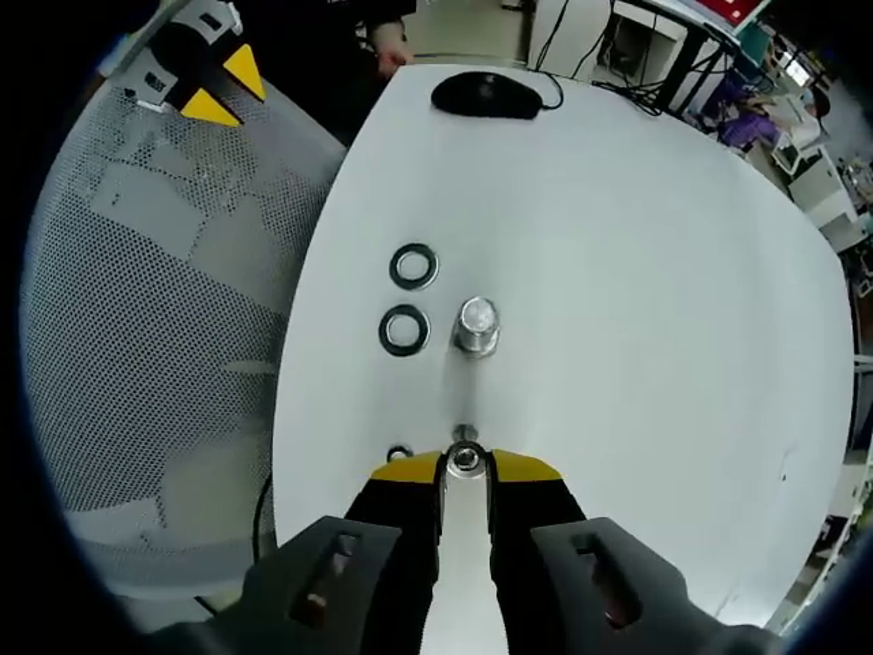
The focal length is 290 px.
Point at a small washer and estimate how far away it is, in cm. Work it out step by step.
Position in the image: (413, 249)
Opposite edges: (389, 266), (438, 266)
Size in the image = 438 − 389 = 49 px
Actual size ≈ 3.6 cm
Distance from the camera = focal length × actual size / size in the image = 290 × 3.6 / 49 = 21.3 cm
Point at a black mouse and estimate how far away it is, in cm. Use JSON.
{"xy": [483, 94], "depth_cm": 21.2}
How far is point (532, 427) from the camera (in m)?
0.178
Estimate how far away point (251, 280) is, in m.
0.193
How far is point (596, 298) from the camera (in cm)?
19.2
